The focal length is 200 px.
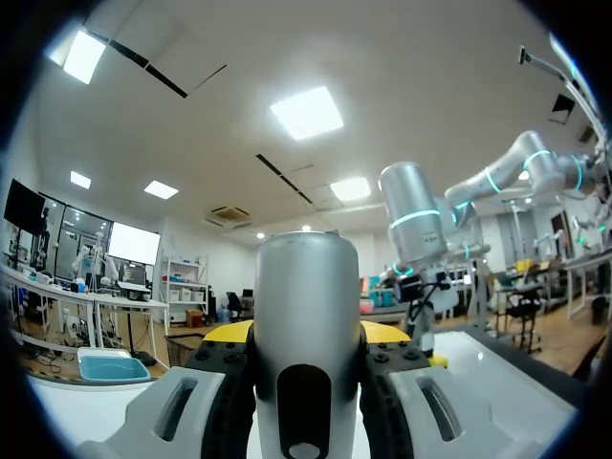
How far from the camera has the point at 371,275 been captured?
5.065 meters

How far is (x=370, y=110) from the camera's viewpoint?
1.785 meters

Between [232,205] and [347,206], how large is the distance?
2.348 m

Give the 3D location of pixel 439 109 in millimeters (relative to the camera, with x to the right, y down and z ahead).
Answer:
(1429, -1415, 1579)

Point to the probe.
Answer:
[307,288]

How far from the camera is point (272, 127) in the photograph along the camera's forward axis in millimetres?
2032

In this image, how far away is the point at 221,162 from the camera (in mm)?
2538

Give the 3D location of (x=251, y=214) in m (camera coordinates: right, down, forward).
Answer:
(-1.331, -0.489, 4.362)

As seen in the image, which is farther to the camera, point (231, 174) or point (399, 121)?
point (231, 174)

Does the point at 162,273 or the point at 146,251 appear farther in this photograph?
the point at 162,273

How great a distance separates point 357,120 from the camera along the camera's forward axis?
1.939 meters

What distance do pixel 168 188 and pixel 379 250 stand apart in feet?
16.602

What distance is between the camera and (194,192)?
3.250 metres

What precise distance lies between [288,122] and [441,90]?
1.683m

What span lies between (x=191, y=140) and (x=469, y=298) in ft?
19.526

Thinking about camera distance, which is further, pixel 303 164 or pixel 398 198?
pixel 303 164

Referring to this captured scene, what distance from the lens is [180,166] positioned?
246.4 centimetres

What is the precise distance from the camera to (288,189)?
11.248 ft
